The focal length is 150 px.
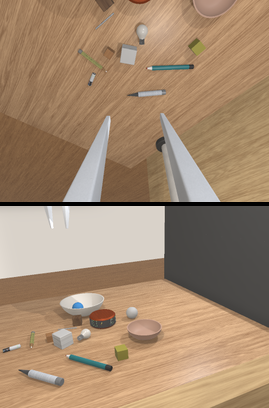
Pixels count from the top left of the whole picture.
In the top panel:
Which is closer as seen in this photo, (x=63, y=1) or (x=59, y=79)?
(x=63, y=1)

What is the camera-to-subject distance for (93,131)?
0.586 meters

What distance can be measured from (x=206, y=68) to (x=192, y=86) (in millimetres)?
67

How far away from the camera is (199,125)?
71.4cm

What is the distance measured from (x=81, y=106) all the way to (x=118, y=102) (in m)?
0.132

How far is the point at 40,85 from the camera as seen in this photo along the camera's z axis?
461mm

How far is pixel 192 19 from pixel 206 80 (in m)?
0.186

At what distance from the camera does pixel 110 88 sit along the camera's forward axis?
1.544ft

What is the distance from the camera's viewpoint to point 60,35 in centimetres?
37.6

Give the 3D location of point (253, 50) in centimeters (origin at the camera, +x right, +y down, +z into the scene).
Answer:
(32.7, -13.9, 40.4)

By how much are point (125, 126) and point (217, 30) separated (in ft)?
1.394

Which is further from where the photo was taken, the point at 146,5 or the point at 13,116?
the point at 13,116

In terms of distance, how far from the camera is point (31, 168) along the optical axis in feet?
7.216

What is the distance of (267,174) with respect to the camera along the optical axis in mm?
431

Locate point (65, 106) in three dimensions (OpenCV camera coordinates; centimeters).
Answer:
(-24.3, 2.1, 51.3)

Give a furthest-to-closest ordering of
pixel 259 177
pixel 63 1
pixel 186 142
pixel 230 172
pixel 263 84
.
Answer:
pixel 186 142, pixel 263 84, pixel 230 172, pixel 259 177, pixel 63 1

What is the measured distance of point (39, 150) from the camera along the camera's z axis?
1.939 metres
